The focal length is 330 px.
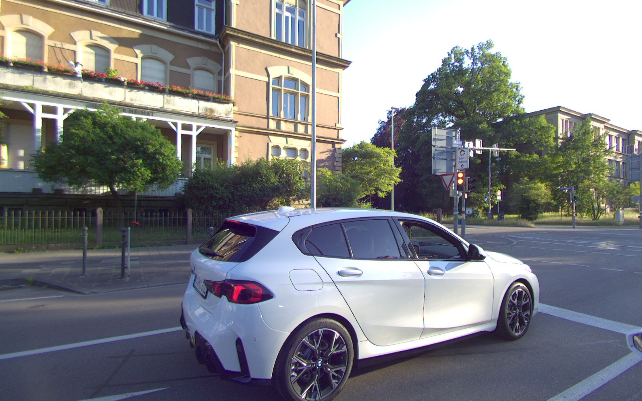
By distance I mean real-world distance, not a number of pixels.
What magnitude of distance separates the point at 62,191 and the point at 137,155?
4971 mm

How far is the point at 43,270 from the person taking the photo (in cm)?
773

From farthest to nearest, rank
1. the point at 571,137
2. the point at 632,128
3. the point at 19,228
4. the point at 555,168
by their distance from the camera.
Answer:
1. the point at 632,128
2. the point at 555,168
3. the point at 571,137
4. the point at 19,228

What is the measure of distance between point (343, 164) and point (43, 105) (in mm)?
17492

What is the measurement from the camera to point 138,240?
11798 millimetres

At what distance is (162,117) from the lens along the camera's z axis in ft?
52.1

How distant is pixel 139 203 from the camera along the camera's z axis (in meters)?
15.2

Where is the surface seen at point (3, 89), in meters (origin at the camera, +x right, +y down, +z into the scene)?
(-10.50, -3.58, 10.82)

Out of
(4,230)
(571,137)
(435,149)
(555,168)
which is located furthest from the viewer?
(555,168)

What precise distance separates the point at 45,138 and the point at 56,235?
22.5ft

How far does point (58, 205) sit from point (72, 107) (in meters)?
4.18

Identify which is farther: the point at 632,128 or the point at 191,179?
the point at 632,128

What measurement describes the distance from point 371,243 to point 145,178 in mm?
11023

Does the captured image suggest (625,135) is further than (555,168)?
Yes

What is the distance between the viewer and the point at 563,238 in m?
16.5

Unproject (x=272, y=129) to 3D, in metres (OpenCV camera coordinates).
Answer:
(-2.99, -4.14, 19.22)

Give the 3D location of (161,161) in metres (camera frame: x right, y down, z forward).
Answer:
(-5.79, -1.40, 11.75)

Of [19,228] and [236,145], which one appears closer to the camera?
[19,228]

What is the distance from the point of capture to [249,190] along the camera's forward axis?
14640 mm

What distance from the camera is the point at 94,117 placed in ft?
39.2

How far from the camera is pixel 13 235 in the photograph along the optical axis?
10652 millimetres

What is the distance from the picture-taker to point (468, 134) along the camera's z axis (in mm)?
46786

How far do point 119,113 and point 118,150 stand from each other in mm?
4732
